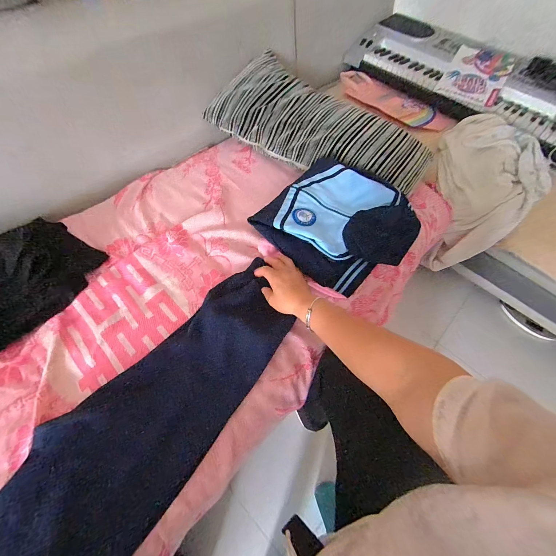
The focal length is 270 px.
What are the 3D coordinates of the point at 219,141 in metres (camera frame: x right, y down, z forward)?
(-0.207, -0.486, 0.945)

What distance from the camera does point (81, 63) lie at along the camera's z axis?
2.221 ft

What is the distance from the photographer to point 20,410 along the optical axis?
0.44m

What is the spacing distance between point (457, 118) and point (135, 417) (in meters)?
1.61

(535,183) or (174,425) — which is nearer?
(174,425)

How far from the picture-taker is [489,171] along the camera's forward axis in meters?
1.02

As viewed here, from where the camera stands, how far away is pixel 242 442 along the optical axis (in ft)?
1.51

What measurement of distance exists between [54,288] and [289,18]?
1185mm

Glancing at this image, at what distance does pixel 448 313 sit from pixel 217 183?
124.0cm

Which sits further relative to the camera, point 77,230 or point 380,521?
point 77,230

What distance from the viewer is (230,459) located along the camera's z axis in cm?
45.2

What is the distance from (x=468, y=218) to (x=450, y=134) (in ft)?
1.26

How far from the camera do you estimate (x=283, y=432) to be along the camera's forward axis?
2.638ft

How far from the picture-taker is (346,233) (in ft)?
1.88

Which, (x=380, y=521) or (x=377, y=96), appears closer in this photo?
(x=380, y=521)

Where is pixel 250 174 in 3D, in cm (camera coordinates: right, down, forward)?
(-8.2, -31.1, 79.6)

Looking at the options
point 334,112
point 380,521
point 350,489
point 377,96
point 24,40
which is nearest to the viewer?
point 380,521

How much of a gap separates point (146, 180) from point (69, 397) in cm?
58.5

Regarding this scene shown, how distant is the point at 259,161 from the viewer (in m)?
0.83

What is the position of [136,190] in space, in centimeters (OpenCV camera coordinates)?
(-39.3, -24.5, 74.1)

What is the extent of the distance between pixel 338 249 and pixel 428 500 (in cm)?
40.1

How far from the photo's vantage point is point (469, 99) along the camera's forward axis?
3.906 ft

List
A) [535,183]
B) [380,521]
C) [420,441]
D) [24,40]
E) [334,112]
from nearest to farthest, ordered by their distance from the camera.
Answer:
[380,521], [420,441], [24,40], [334,112], [535,183]
